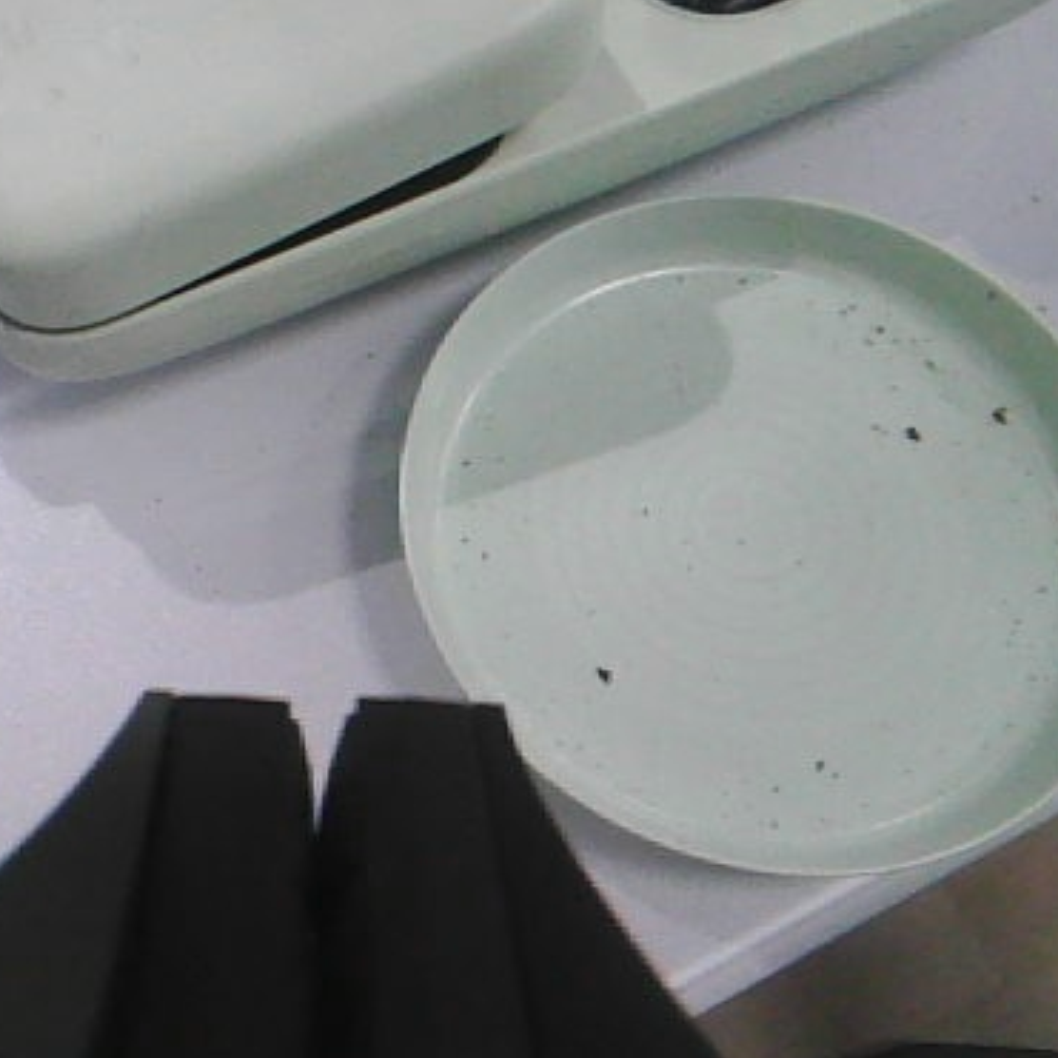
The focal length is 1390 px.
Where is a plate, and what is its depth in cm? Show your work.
Position in the image: (774, 517)
Endpoints: (775, 201), (775, 871)
Apparent size = 871 - 201 = 670 px
True size ≈ 18.1 cm
Depth = focal length · true size / apparent size = 1390 · 18.1 / 670 = 37.6 cm
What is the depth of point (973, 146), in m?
0.420
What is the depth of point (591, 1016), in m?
0.077
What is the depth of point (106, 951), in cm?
7.8
